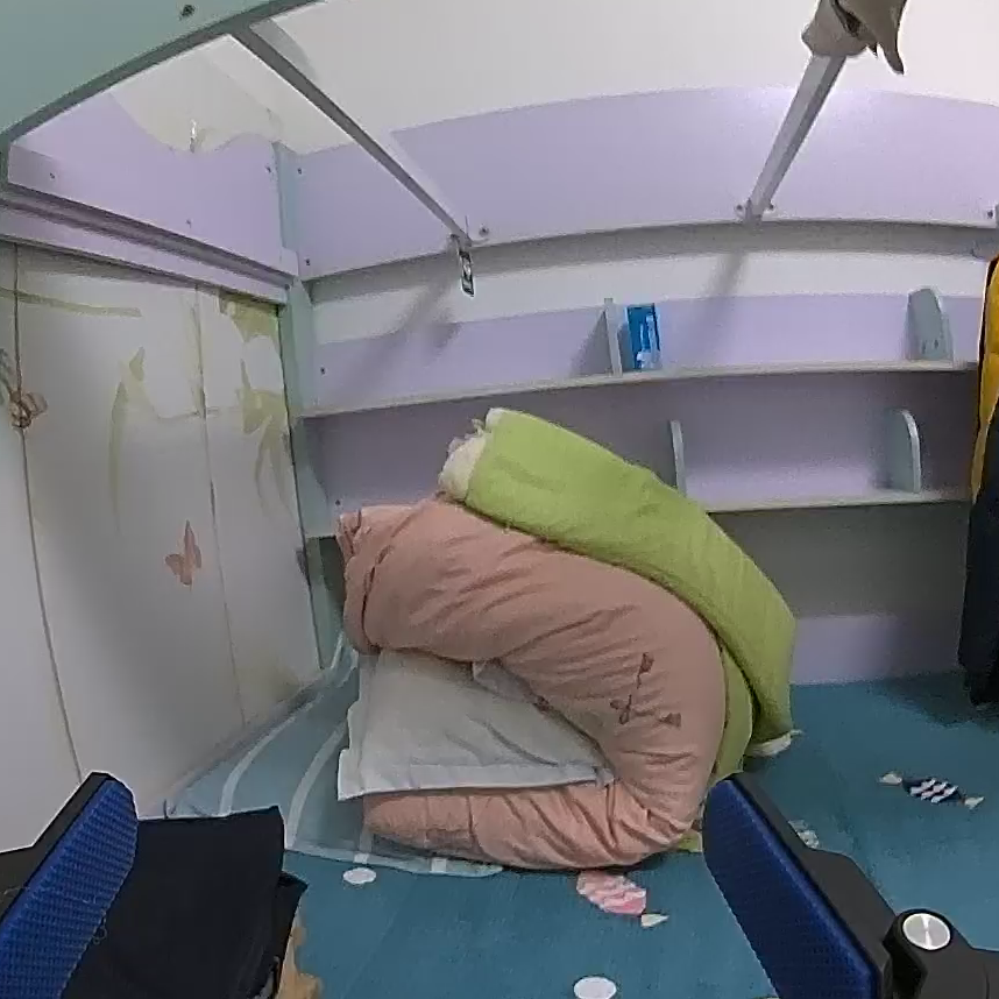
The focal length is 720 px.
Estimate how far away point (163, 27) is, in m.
0.46
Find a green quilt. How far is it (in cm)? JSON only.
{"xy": [629, 538], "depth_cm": 92.1}
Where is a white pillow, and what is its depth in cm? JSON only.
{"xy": [452, 737], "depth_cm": 89.1}
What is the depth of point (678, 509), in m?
1.03
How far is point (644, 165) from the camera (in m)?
1.17
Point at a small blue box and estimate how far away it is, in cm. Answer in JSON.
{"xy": [638, 337], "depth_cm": 120.1}
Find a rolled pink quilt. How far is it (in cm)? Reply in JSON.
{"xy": [535, 667], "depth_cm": 87.0}
